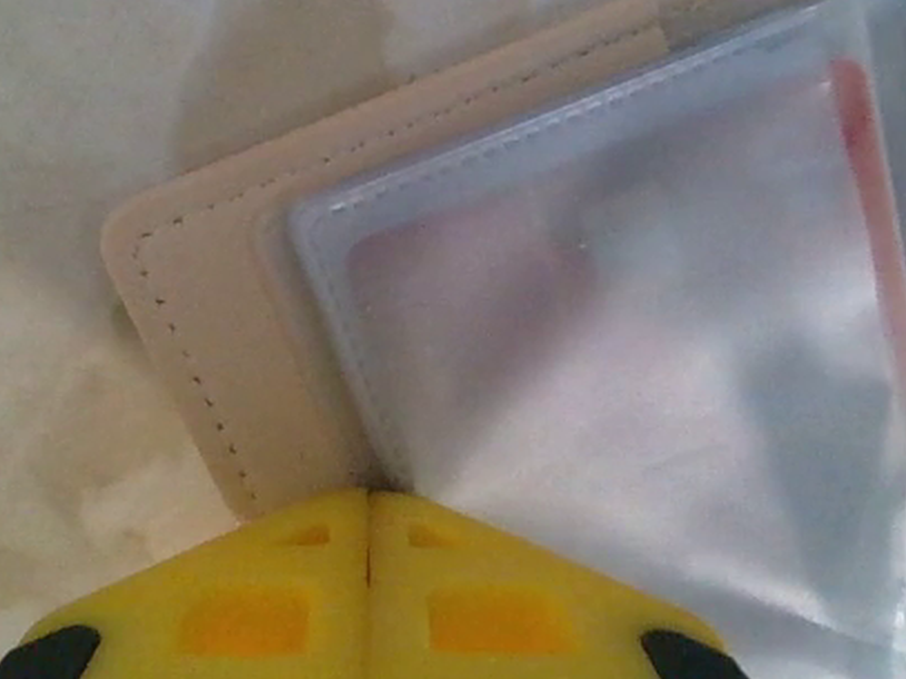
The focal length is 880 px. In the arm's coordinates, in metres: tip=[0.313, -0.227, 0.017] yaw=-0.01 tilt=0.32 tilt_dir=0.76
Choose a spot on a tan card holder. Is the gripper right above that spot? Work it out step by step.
Tan card holder: at (201, 261)
Spot straight below the gripper: (362, 522)
Gap right in the image: about -0.016 m
Gap up in the image: about 0.032 m
Image right, in the arm's axes = (cos(yaw), sin(yaw)) = (cos(-0.01), sin(-0.01)) = (1.000, -0.010)
Image up, in the arm's axes = (-sin(yaw), cos(yaw)) = (0.010, 1.000)
Move = gap right * image right + gap up * image up = -0.016 * (1.000, -0.010) + 0.032 * (0.010, 1.000) = (-0.016, 0.032) m
Target = tip + move = (0.313, -0.227) + (-0.016, 0.032) = (0.297, -0.195) m
Distance to move = sqrt((-0.016)^2 + 0.032^2) = 0.036 m
Lined up (within 0.02 m)? 0.036 >= 0.02, so no
